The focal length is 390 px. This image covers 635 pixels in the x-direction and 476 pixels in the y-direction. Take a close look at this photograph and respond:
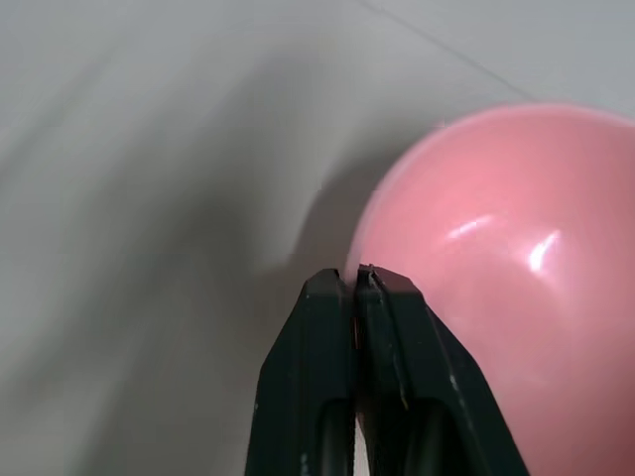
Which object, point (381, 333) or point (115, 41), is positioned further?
point (115, 41)

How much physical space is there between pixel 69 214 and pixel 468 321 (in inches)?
5.30

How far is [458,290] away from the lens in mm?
130

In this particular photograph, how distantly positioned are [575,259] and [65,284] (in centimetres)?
16.7

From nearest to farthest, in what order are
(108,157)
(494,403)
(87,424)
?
(494,403) → (87,424) → (108,157)

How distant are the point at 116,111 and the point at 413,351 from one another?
0.138 m

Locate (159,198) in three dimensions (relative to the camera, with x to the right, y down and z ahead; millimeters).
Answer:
(-53, -13, 137)

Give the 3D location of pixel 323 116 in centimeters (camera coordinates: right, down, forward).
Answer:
(0.6, -5.4, 17.4)

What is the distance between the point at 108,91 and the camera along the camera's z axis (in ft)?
0.483

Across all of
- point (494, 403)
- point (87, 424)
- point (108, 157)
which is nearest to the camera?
point (494, 403)

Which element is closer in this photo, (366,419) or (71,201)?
(366,419)

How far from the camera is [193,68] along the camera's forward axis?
16.3 cm

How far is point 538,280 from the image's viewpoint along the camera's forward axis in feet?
0.446

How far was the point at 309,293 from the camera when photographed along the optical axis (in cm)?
7.6

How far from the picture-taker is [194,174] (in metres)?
0.145

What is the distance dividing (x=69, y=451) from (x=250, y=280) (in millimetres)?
68

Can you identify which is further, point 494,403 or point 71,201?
point 71,201

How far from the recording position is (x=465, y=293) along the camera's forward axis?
13.1 cm

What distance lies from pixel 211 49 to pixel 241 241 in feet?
0.298

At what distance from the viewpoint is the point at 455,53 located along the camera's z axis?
22.3cm

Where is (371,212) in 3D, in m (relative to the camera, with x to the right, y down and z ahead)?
(0.014, -0.006, 0.093)

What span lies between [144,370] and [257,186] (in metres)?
0.074

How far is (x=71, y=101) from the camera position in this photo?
5.56 inches
